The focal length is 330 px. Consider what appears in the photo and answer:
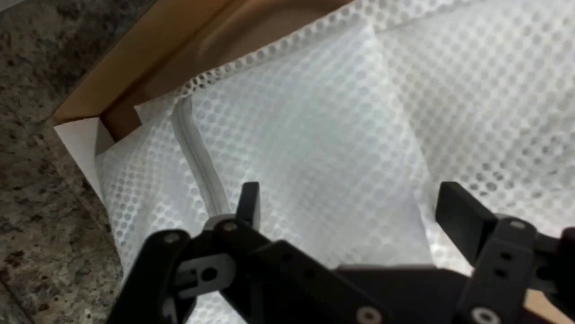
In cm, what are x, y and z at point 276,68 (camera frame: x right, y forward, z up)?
(-0.7, 18.0, 5.2)

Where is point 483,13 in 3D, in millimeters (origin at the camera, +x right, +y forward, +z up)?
(94, 159, 72)

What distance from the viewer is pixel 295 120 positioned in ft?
0.595

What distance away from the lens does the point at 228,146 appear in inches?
7.68

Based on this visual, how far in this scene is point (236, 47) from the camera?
213mm

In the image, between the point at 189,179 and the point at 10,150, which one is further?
the point at 10,150

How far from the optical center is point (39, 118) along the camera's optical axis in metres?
0.283

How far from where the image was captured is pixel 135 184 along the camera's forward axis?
0.695ft

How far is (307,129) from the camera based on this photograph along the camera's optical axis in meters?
0.180

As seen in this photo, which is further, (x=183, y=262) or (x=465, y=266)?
(x=465, y=266)

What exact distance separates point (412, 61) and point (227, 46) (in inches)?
4.56

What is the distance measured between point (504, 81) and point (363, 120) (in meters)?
0.068

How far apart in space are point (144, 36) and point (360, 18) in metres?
0.129

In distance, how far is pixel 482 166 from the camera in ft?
0.545

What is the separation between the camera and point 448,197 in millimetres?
151

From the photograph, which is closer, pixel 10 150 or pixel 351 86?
pixel 351 86

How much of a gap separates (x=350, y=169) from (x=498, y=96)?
0.260ft

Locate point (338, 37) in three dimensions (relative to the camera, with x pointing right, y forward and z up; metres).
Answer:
(0.026, 0.171, 0.065)

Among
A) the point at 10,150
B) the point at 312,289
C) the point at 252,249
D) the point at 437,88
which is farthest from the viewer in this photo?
the point at 10,150

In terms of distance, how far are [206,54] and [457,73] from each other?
0.153 m

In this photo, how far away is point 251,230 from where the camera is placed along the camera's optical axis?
114 mm

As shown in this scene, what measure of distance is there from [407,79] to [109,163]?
0.639 ft

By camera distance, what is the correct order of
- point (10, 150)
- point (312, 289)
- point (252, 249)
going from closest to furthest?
point (312, 289)
point (252, 249)
point (10, 150)
